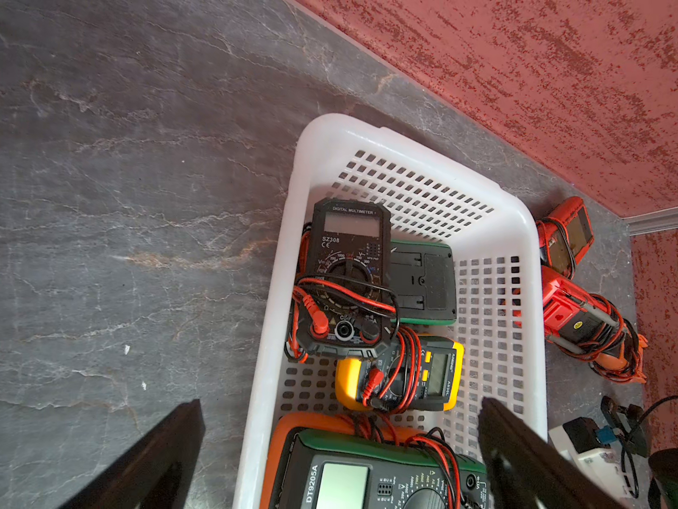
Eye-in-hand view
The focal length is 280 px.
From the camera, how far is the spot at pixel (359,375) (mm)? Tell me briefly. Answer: Maybe 246 millimetres.
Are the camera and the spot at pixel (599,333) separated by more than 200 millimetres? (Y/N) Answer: Y
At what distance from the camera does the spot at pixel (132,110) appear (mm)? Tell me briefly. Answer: It's about 239 millimetres away.
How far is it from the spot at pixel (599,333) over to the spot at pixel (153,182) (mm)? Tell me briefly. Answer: About 570 millimetres apart.
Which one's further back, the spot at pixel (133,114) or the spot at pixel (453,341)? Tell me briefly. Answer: The spot at pixel (453,341).
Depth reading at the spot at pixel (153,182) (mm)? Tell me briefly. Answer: It's about 239 millimetres away.
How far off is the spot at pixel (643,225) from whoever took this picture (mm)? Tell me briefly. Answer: Roughly 659 millimetres.
